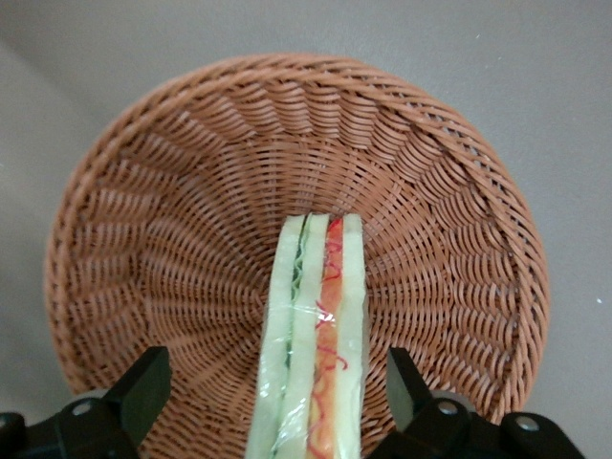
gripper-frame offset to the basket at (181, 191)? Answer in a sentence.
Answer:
It needs 7.3 cm left, 6.6 cm up and 10.0 cm forward.
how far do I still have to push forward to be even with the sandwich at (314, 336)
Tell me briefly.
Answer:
Around 2.1 cm to go.
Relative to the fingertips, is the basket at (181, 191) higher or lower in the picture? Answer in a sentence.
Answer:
The basket at (181, 191) is higher in the picture.
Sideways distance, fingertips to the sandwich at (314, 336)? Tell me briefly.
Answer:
Estimate: 1.5 cm right.
